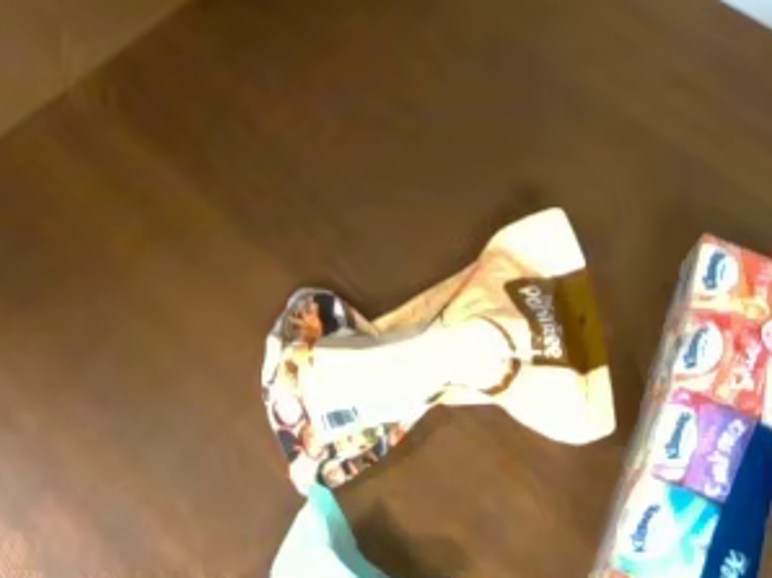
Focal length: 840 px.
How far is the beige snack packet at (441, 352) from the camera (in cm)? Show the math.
Physical span ≈ 21.5 cm
Edge pixels: (265, 390), (597, 320)
Span in pixels = √((597 − 265)² + (390 − 320)²) = 339 px
Distance from the camera = focal length × physical span / span in pixels = 840 × 21.5 / 339 = 53.3 cm
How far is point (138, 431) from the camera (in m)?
0.536
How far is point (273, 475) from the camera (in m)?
0.519
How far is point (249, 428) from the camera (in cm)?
53.4
